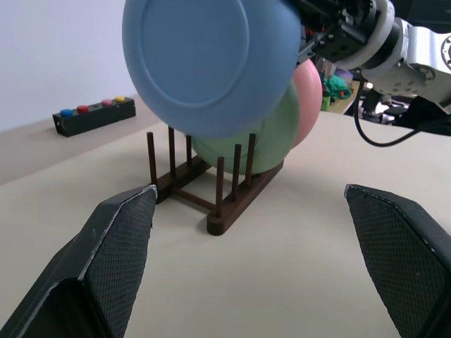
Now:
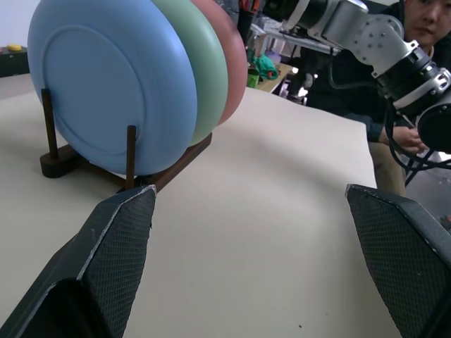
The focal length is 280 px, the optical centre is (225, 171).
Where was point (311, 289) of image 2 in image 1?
hidden
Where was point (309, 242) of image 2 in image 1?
hidden
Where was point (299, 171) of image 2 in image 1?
hidden
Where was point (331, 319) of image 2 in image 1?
out of view
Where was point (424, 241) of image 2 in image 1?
on the gripper
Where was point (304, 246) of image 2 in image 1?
hidden
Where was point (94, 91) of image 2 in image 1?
[188, 131]
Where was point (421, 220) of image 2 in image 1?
on the gripper
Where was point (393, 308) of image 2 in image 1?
on the gripper
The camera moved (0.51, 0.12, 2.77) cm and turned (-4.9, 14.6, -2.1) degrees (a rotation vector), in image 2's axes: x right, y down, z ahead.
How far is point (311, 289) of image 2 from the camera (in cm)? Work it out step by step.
Match in image 1: hidden, so can't triangulate
Depth ≈ 25.3 cm
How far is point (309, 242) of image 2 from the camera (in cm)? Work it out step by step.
Match in image 1: hidden, so can't triangulate
Depth ≈ 30.4 cm
